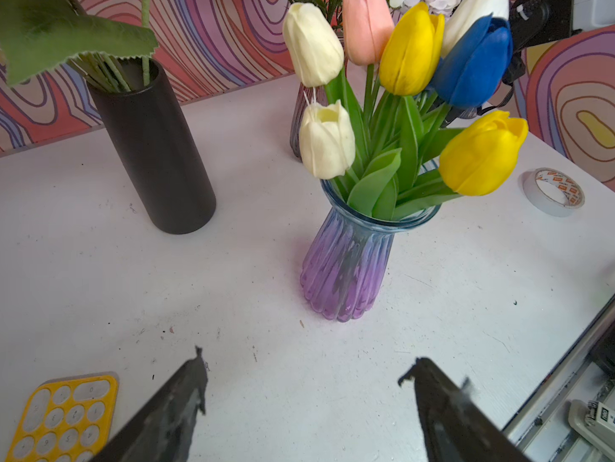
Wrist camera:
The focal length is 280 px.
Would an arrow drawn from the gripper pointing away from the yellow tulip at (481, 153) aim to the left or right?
left

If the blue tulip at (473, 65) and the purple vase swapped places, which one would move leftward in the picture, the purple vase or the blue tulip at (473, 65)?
the blue tulip

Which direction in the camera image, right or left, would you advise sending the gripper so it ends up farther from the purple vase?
left

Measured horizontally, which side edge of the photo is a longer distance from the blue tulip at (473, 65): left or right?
left

